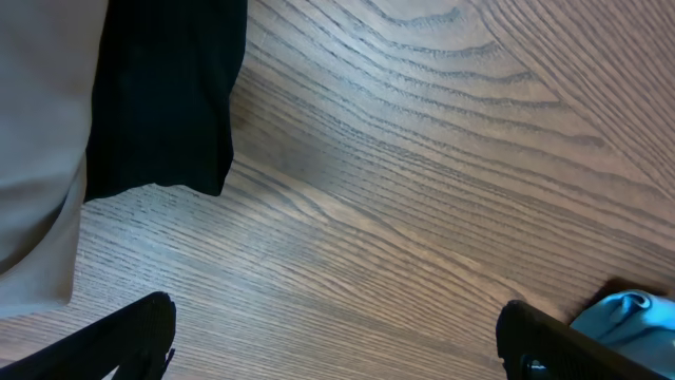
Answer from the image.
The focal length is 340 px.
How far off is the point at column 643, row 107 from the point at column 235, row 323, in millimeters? The distance is about 311 millimeters.
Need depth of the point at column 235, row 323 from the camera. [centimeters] 22.6 centimeters, roughly.
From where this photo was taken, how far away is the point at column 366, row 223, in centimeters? Roughly 21.8 centimeters.
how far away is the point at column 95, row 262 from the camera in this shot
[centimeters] Somewhere near 18.9 centimeters.
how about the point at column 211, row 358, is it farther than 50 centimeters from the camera No.
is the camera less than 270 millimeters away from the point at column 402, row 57 Yes.
